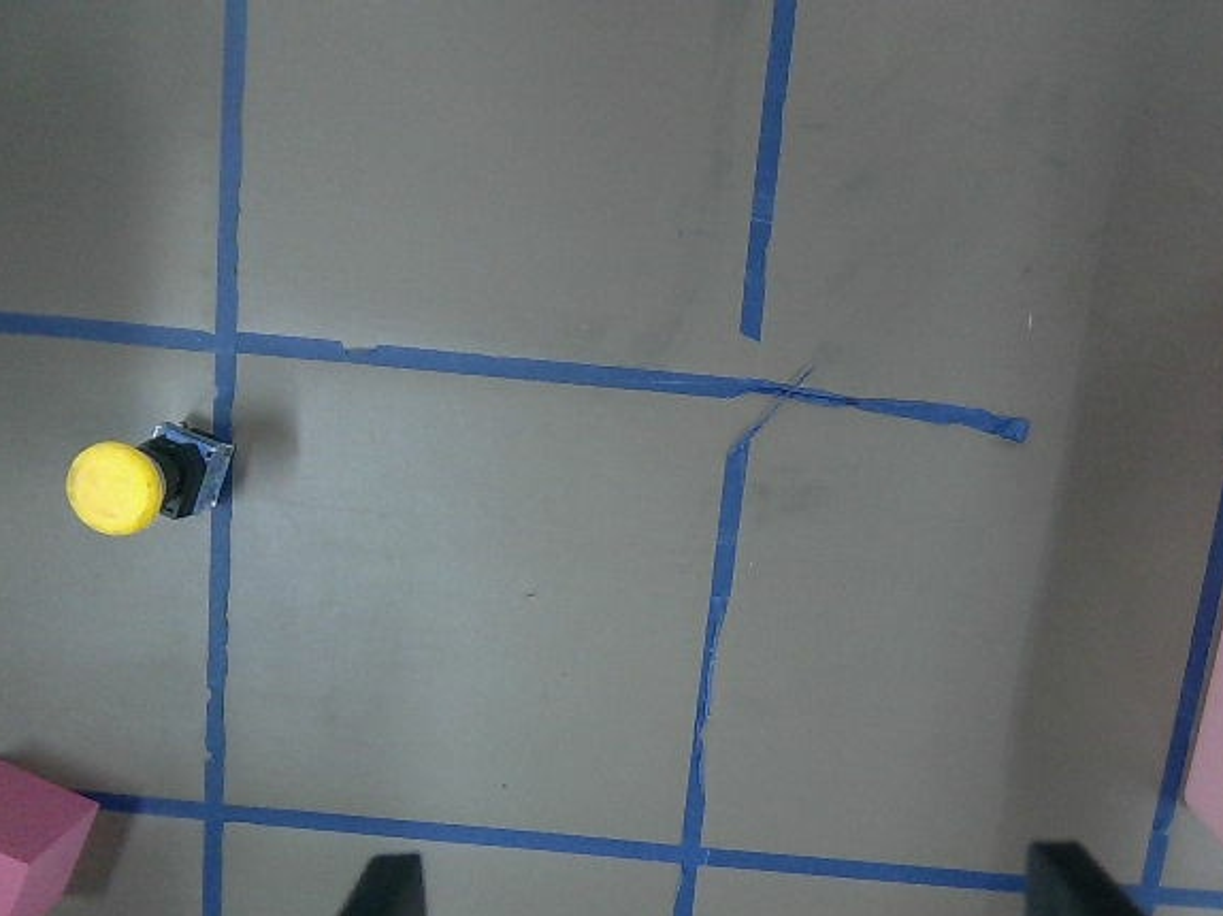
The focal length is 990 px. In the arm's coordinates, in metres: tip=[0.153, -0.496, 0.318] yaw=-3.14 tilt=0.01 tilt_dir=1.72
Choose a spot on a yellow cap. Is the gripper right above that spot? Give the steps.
Yellow cap: at (118, 488)
Going straight down, the gripper lands at: (675, 562)
Error right in the picture ≈ -0.223 m
Error up in the picture ≈ 0.047 m
Picture right, in the arm's axes = (cos(yaw), sin(yaw)) = (cos(-3.14), sin(-3.14)) = (-1.000, -0.002)
Picture up, in the arm's axes = (-sin(yaw), cos(yaw)) = (0.002, -1.000)
Move = error right × picture right + error up × picture up = -0.223 × (-1.000, -0.002) + 0.047 × (0.002, -1.000) = (0.223, -0.047) m
Goal = tip + move = (0.153, -0.496) + (0.223, -0.047) = (0.376, -0.543) m
Length of the move = √(0.223² + (-0.047)²) = 0.228 m
Lined up (within 0.02 m)? 0.228 ≥ 0.02, so no
